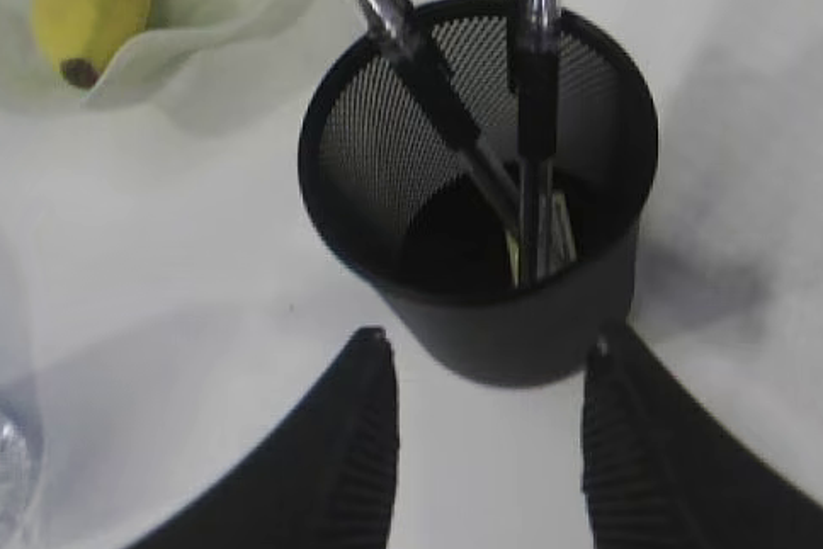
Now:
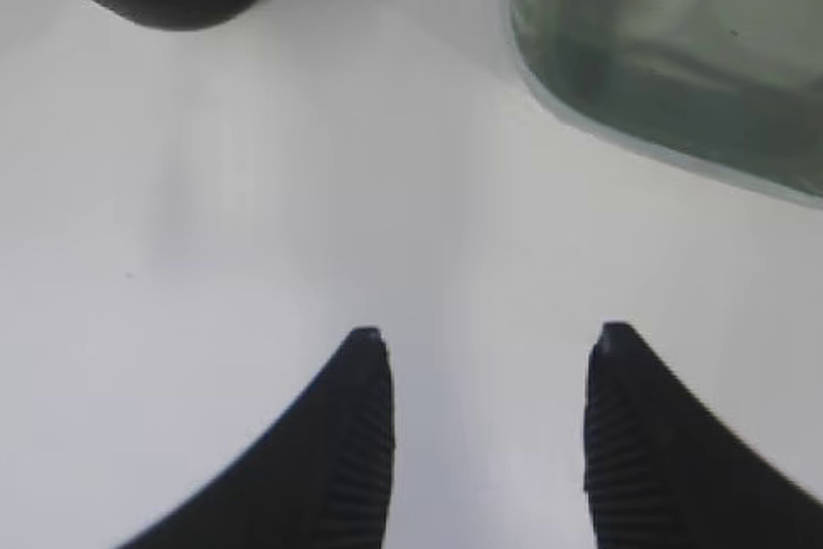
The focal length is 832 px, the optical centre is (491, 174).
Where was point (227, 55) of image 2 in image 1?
[544, 415]
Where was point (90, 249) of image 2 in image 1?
out of view
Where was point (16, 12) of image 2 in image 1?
[318, 345]
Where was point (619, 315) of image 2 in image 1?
out of view
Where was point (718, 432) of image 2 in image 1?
on the gripper
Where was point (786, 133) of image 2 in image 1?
out of view
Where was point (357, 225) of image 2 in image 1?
out of view
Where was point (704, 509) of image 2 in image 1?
on the gripper
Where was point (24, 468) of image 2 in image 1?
out of view
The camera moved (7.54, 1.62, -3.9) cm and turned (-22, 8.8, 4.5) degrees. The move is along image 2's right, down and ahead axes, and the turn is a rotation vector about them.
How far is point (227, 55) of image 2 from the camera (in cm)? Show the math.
Same point in image 1: (544, 415)
Lens distortion: small
Without the rotation = (544, 415) rotated by (22, -8.8, -4.5) degrees = (421, 89)
Shift in x = 421 - 227 = 194 px
Pixels from centre = 421 - 491 = -70 px
Depth = (focal length * move right - pixels from centre * move ahead) / shift = (832 * 7.54 - (-70) * (-3.9)) / 194 = (6273.28 - 273) / 194 = 6000.28 / 194 = 30.9 cm
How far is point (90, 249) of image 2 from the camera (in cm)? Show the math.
Same point in image 1: out of view, so can't triangulate
Depth by eye ≈ 30.9 cm
